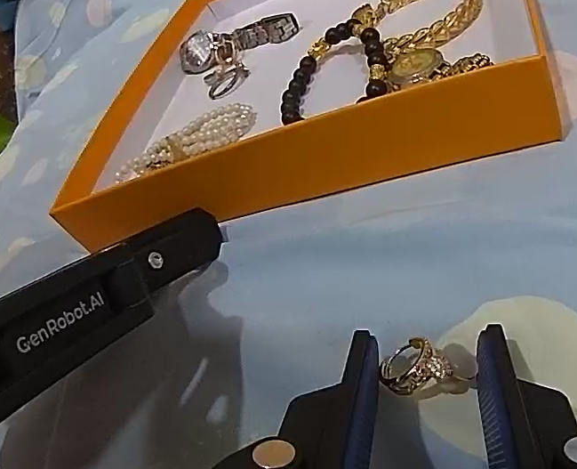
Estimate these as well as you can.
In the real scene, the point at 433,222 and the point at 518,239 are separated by 27 mm, point to point.
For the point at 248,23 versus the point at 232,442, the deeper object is the point at 248,23.
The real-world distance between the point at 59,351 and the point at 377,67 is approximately 154 mm.
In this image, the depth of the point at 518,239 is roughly 133 mm.
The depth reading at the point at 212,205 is 194 mm.
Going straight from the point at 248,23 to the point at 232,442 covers 263 mm.
